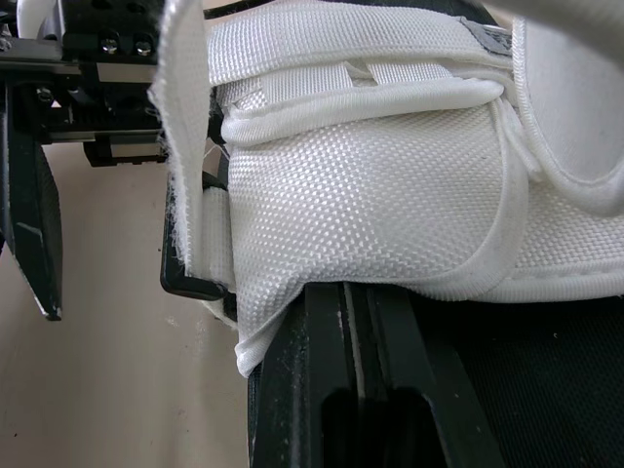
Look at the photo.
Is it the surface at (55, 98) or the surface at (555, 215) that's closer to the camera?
The surface at (555, 215), it seems.
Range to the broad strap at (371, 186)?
It's 2.9 in away.
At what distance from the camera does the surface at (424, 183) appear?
Its depth is about 3.0 in.
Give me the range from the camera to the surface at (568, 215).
Approximately 3.2 in.
